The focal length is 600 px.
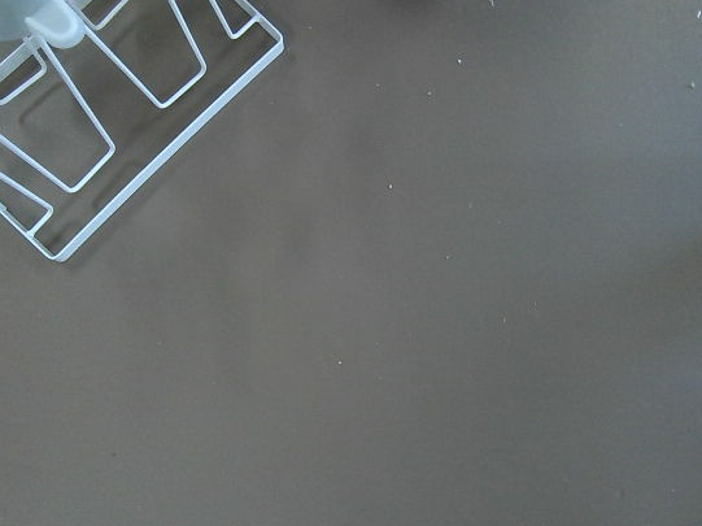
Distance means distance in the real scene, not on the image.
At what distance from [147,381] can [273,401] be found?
0.087 meters

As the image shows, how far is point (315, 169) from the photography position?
43.7 cm

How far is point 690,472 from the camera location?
0.421m

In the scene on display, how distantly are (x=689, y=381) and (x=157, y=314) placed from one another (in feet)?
1.241

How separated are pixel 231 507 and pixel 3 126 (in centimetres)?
31.1

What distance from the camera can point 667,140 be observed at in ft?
1.493

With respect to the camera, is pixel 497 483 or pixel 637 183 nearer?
pixel 497 483

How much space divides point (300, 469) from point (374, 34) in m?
0.318

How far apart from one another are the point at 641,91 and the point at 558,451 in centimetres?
27.3

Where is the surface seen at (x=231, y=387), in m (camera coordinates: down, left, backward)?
(0.086, 0.082, -0.412)

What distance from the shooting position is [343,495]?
1.334ft

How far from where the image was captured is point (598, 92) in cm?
45.8

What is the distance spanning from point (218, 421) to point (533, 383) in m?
0.220

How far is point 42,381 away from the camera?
0.406m

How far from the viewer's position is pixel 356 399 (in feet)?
1.365

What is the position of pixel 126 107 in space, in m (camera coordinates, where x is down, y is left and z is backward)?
(-0.112, 0.162, -0.434)

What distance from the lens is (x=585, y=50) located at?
46.2 cm

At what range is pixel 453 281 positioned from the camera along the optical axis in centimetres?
43.1

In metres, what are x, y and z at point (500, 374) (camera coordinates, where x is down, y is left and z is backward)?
(0.078, -0.105, -0.424)
